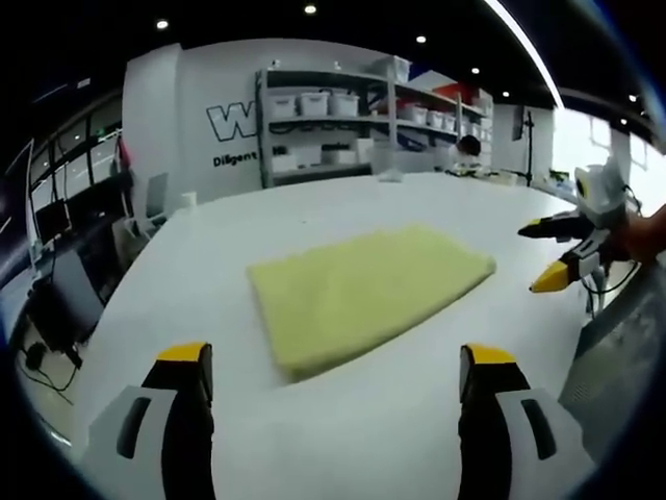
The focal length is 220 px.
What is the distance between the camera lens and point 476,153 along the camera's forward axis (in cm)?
183.2

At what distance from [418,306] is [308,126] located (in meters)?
2.83

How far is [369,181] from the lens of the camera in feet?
3.45

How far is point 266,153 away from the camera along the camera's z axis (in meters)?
1.91

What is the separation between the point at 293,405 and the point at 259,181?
2.69 meters

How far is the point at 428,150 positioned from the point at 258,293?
373.0cm

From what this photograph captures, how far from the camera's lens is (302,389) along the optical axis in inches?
6.63

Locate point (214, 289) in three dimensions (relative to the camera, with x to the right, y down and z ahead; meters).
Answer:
(-0.193, 0.063, 0.307)

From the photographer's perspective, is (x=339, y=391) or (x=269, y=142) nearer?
(x=339, y=391)

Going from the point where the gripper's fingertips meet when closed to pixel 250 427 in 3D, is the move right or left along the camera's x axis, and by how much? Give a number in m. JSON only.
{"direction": "left", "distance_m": 0.070}

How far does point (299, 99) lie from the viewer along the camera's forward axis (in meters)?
1.88

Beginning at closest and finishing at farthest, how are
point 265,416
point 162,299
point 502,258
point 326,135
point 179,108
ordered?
1. point 265,416
2. point 162,299
3. point 502,258
4. point 179,108
5. point 326,135

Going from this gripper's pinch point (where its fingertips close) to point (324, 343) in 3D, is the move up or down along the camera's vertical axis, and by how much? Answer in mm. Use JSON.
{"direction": "down", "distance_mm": 41}

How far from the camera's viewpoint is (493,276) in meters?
0.30

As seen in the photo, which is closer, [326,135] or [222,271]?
[222,271]

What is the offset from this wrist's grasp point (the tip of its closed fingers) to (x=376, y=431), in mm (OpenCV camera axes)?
(33, 92, 3)

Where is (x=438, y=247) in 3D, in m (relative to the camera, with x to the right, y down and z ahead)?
(0.189, -0.004, 0.382)

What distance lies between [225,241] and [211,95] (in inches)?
99.38

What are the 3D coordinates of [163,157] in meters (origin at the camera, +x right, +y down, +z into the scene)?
(-1.872, -0.987, 1.684)

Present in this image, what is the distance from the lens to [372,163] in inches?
82.24

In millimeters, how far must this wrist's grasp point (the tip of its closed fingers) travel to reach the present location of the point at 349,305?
135

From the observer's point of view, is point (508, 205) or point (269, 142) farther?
point (269, 142)

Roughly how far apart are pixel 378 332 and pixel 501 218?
611 mm

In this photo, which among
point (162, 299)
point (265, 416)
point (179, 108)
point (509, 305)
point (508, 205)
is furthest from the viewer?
point (179, 108)

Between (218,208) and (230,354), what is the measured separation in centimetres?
71.5

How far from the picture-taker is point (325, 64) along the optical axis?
2201mm

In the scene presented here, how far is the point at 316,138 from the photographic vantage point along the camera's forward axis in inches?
103.15
